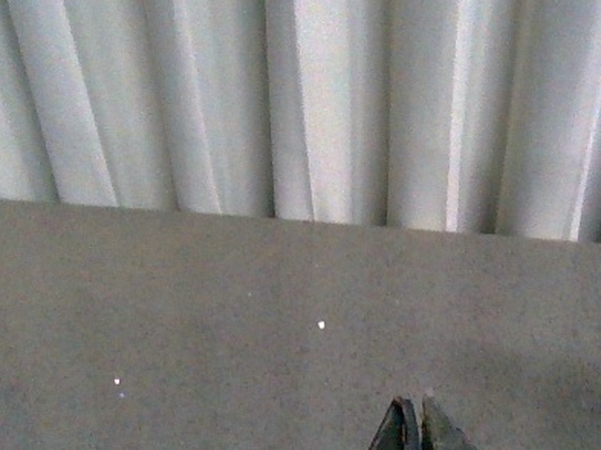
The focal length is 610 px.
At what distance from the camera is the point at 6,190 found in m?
0.778

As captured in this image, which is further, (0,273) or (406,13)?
(0,273)

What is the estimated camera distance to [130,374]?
0.490 m

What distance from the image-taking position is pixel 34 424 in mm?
443

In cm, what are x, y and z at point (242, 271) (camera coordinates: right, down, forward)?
(-5.9, 4.9, 63.7)

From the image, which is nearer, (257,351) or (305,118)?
(257,351)

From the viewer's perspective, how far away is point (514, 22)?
0.592 meters

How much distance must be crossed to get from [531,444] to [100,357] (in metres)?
0.348

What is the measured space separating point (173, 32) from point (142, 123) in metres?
0.117

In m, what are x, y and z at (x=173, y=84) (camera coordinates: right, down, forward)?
(-0.130, -0.144, 0.667)

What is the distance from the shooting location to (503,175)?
0.657 metres

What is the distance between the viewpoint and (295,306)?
572mm

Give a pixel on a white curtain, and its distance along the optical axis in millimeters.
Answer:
(329, 51), 623 millimeters

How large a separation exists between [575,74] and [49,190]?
619mm

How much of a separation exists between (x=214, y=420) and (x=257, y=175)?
34.4 centimetres

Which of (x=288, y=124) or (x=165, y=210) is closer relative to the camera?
(x=288, y=124)

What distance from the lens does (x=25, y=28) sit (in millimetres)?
661

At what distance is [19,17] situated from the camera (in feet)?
2.157
